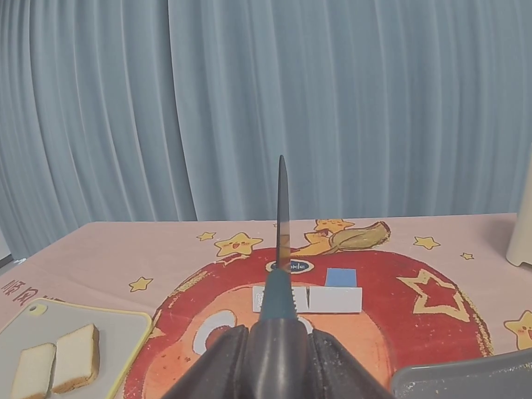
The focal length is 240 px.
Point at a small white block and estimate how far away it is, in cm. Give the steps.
Pixel: (332, 301)
Edge pixels: (308, 299), (361, 300)
Apparent span = √((361 - 308)² + (300 - 299)²) = 53 px
Physical span ≈ 5.4 cm
Distance from the camera = focal length · physical span / apparent span = 240 · 5.4 / 53 = 24.5 cm
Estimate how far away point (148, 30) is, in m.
0.806
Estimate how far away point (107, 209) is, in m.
1.226
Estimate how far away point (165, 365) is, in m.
0.189
